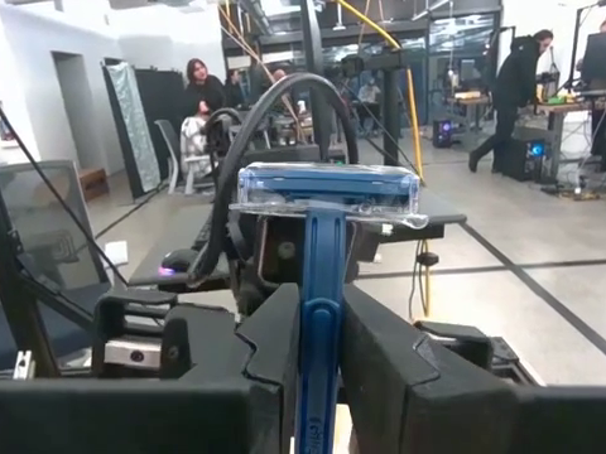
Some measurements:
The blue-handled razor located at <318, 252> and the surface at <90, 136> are 6.11 meters apart.
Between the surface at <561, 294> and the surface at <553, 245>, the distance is 0.77 meters.
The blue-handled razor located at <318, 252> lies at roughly 0.09 meters from the camera.
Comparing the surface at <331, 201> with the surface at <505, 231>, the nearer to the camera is the surface at <331, 201>.
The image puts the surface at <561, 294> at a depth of 2.47 meters.
